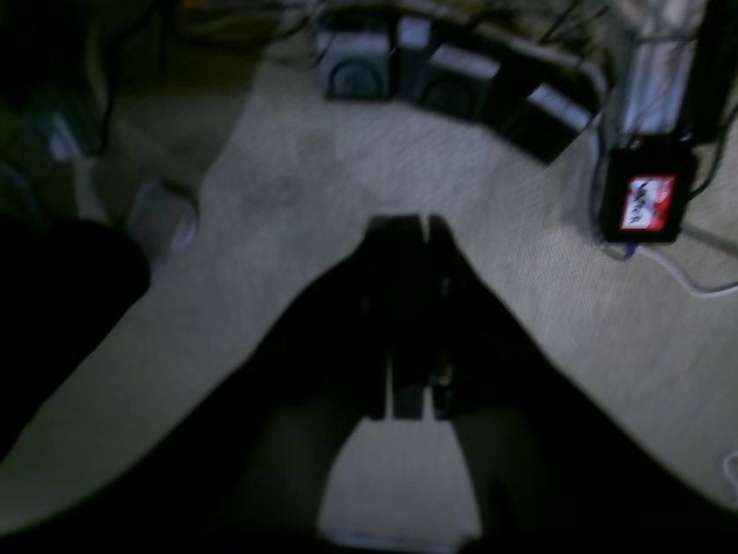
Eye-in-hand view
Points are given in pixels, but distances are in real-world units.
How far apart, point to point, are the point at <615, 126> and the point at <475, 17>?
20.5 cm
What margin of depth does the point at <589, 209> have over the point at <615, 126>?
11.4 cm
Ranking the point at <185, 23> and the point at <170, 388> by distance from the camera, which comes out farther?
the point at <170, 388>
